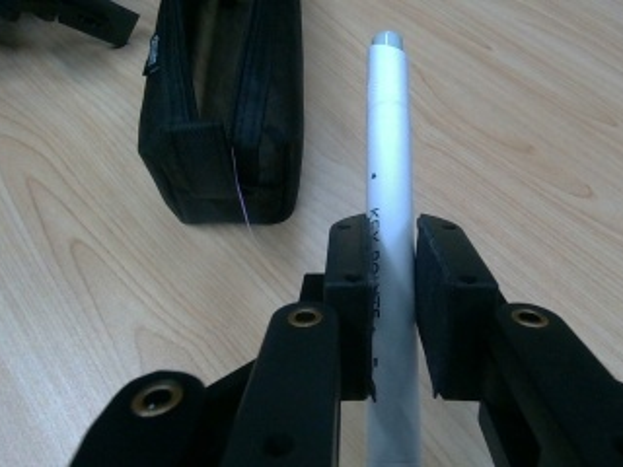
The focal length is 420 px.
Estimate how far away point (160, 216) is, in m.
0.212
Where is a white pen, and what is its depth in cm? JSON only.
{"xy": [394, 407], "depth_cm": 9.0}
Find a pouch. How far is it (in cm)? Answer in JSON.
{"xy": [224, 135], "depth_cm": 15.0}
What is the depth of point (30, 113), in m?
0.241
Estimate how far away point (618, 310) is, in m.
0.202
